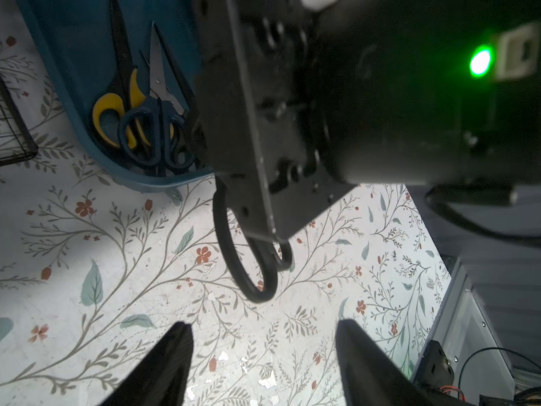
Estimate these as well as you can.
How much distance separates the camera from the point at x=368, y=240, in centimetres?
37 centimetres
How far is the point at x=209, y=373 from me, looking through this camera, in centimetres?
21 centimetres
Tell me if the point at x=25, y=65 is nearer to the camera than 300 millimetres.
Yep
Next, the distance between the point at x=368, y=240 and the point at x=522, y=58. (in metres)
0.36 metres
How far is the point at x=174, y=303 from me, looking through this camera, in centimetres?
20 centimetres
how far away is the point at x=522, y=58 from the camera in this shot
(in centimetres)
4 centimetres
